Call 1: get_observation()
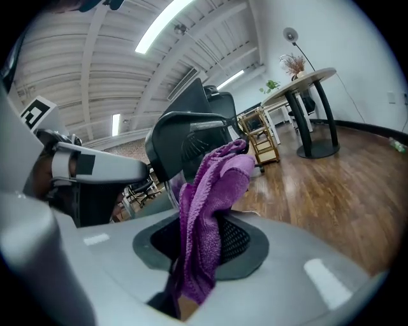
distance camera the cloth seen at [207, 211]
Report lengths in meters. Roughly 0.07 metres
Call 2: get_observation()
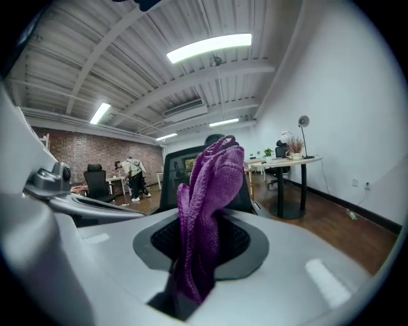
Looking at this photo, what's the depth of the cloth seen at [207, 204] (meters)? Roughly 0.07 metres
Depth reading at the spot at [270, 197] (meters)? Roughly 1.61 metres
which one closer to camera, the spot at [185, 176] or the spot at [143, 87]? The spot at [185, 176]
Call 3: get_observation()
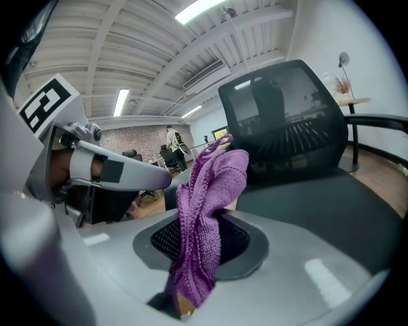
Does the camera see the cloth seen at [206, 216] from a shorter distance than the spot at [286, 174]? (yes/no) Yes
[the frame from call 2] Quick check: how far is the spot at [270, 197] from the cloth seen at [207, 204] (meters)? Roughly 2.17 metres
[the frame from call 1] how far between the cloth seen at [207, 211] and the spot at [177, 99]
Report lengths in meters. Roughly 0.70 metres
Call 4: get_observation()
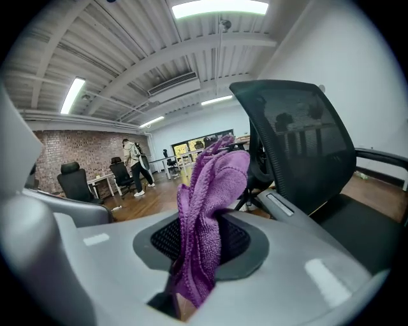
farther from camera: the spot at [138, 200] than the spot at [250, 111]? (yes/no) Yes
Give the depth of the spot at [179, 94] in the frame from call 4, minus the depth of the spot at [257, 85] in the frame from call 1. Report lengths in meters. -0.62 metres
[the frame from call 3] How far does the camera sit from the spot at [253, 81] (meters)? Roughly 0.34 metres
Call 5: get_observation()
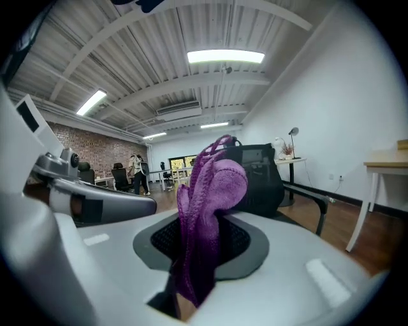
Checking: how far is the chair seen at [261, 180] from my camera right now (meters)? Roughly 0.59 metres
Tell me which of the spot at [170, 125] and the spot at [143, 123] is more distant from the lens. The spot at [170, 125]
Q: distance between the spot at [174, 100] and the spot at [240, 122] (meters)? Roughly 3.32 metres
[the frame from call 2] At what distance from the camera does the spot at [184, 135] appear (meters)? Roughly 5.03 metres
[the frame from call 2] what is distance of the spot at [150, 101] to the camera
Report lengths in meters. Roughly 2.16 metres
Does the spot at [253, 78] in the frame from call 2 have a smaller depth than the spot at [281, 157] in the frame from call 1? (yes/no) No
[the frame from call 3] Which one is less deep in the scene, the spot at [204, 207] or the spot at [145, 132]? The spot at [204, 207]
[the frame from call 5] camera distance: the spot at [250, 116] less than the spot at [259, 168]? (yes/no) No
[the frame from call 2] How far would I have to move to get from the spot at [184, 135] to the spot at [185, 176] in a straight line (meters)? Roughly 4.80 metres
